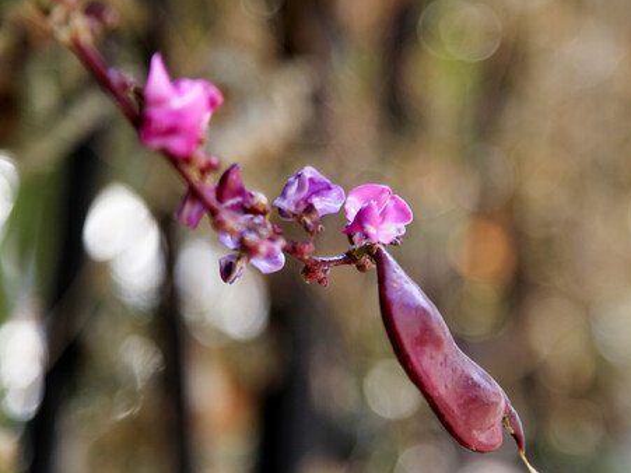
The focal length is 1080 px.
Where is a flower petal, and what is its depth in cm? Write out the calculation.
Position in the image: (308, 195)
Endpoints: (273, 202), (343, 189)
Size in pixels = √((343 − 273)² + (202 − 189)²) = 71 px
Real size ≈ 1.8 cm
Distance = focal length × real size / size in pixels = 1080 × 1.8 / 71 = 27.4 cm
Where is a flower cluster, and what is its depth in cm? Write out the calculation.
Position in the image: (245, 206)
Endpoints: (142, 116), (365, 267)
Size in pixels = √((365 − 142)² + (267 − 116)²) = 269 px
Real size ≈ 6.3 cm
Distance = focal length × real size / size in pixels = 1080 × 6.3 / 269 = 25.3 cm
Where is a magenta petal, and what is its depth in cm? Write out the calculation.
Position in the image: (175, 111)
Endpoints: (161, 58), (175, 157)
Size in pixels = √((175 − 161)² + (157 − 58)²) = 100 px
Real size ≈ 2.3 cm
Distance = focal length × real size / size in pixels = 1080 × 2.3 / 100 = 24.8 cm
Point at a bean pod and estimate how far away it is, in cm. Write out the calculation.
Position in the image: (444, 364)
Endpoints: (374, 252), (530, 468)
Size in pixels = √((530 − 374)² + (468 − 252)²) = 266 px
Real size ≈ 6.0 cm
Distance = focal length × real size / size in pixels = 1080 × 6.0 / 266 = 24.4 cm
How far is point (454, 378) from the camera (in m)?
0.244
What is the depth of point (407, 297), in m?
0.241
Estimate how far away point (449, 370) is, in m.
0.243
